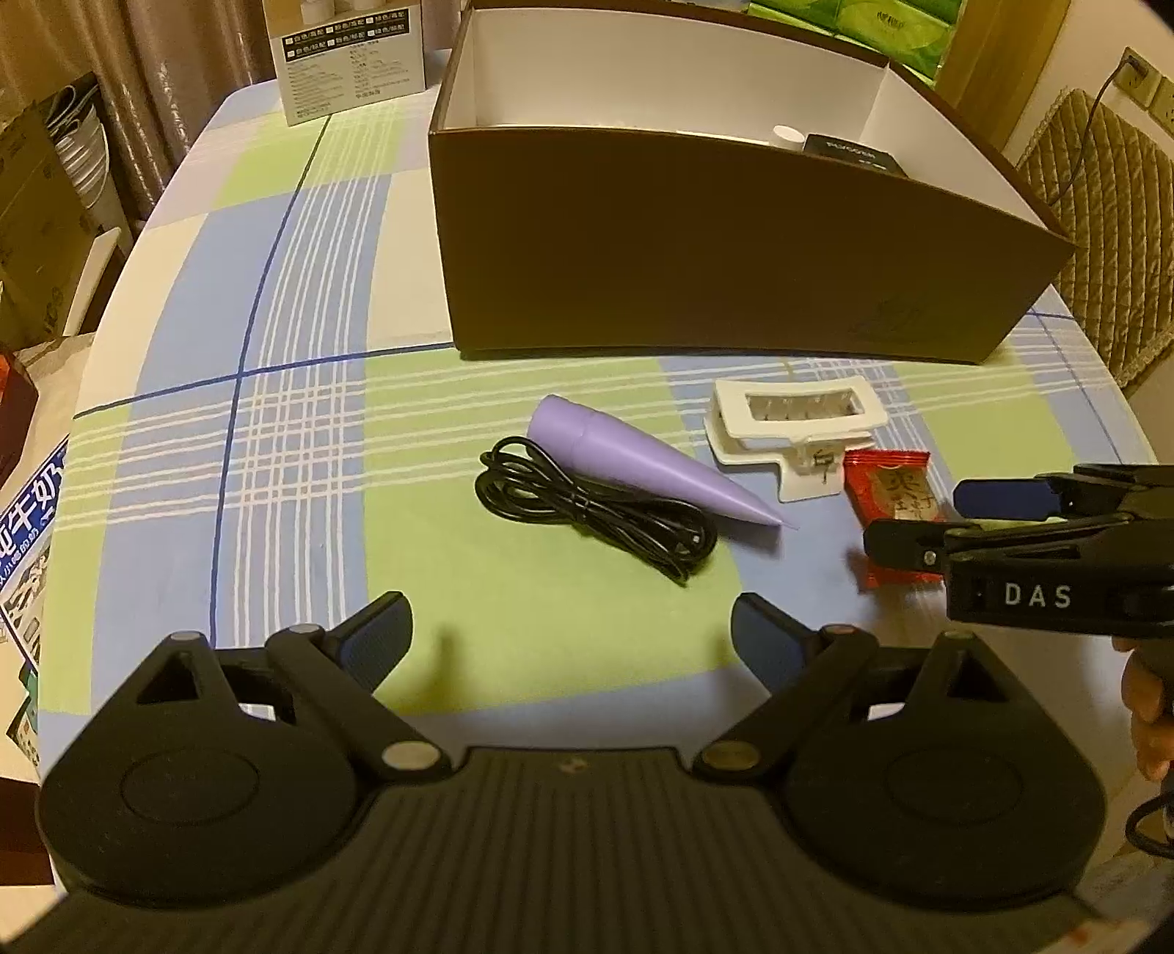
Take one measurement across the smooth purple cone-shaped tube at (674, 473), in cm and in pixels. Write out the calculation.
True size ≈ 9.9 cm
Opposite edges: (531, 421), (772, 510)
Size in the image = √((772 − 531)² + (510 − 421)²) = 257 px
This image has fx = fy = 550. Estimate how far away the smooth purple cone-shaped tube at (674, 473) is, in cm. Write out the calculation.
Depth = focal length × true size / size in the image = 550 × 9.9 / 257 = 21.2 cm
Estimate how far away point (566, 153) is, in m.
0.165
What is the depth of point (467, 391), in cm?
25.1
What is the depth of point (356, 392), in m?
0.245
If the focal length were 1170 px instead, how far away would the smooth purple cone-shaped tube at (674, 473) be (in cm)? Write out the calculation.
Depth = focal length × true size / size in the image = 1170 × 9.9 / 257 = 45.1 cm
